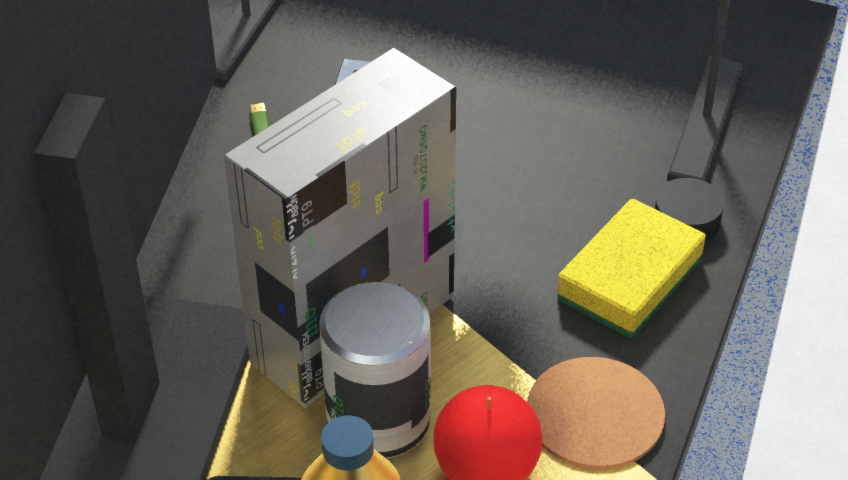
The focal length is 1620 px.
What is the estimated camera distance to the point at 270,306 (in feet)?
3.659

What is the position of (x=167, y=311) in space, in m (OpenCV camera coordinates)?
(-0.193, 0.054, 1.218)

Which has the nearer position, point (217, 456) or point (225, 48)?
point (217, 456)

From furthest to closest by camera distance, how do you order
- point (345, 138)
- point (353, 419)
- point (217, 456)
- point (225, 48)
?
point (225, 48) > point (217, 456) > point (345, 138) > point (353, 419)

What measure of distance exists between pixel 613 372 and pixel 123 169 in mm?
381

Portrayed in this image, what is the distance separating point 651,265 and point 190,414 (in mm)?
362

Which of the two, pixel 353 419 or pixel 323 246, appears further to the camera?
pixel 323 246

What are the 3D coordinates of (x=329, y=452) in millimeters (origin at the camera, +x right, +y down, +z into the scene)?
(-54, 122, 928)

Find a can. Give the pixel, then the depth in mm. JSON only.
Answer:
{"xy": [378, 363], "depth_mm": 1055}

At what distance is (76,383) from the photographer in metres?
1.073

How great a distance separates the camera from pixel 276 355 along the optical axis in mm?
1152

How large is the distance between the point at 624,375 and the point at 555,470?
99mm

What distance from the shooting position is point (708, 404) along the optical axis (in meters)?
1.941

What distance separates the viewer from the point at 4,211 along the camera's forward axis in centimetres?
91.5

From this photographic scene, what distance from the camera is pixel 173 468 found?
3.662 ft

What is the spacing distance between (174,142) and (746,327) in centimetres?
84.1

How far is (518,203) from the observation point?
131.5 cm

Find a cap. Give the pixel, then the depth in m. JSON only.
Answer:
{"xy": [692, 204], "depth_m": 1.281}

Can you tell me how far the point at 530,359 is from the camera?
1.199 metres
